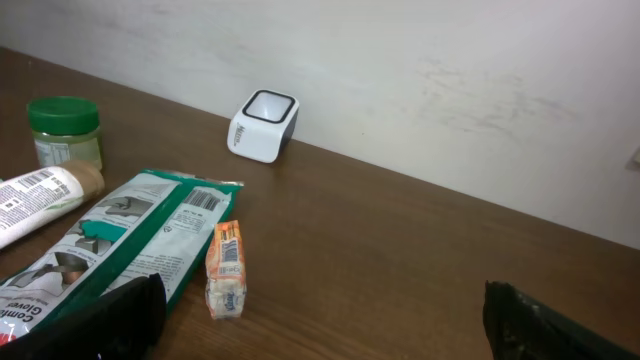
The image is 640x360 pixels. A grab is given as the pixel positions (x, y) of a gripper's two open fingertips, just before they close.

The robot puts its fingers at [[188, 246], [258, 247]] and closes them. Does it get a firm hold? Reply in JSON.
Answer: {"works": true}

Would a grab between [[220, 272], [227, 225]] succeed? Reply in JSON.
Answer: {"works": false, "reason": "finger_hits_object"}

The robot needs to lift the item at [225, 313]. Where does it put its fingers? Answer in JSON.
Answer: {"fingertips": [[191, 274], [251, 269]]}

